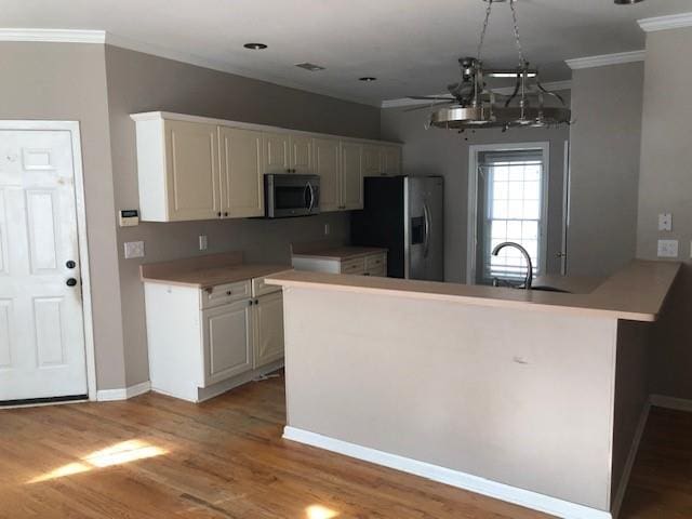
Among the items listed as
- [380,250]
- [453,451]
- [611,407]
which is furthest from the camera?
[380,250]

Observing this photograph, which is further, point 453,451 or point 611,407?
point 453,451

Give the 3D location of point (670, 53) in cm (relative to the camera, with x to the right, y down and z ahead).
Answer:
(213, -135, 370)

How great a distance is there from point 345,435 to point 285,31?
8.81 feet

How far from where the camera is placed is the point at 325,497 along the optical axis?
9.23 feet

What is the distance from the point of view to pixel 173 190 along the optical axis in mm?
4086

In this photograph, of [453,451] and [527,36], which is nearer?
[453,451]

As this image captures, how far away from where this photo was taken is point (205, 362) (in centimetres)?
410

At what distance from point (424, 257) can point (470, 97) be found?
11.1 ft

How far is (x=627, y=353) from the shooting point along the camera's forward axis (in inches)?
108

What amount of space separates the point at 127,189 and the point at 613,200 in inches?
153

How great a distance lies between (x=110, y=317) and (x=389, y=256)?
3016 millimetres

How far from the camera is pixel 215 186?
4.40 m

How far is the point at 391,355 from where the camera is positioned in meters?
3.04

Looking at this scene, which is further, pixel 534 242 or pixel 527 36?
pixel 534 242

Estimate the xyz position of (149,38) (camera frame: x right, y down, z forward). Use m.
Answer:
(-1.40, -1.58, 4.03)

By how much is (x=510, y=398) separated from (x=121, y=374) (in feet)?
9.53

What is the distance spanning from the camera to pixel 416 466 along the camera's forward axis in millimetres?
3020

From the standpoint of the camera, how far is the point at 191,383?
416 cm

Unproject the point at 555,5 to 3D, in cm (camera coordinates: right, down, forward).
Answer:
(127, -154, 341)

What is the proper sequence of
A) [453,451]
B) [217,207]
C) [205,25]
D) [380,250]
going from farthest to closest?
[380,250], [217,207], [205,25], [453,451]

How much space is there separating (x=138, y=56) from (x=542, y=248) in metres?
4.35

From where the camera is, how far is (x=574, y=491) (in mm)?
2580
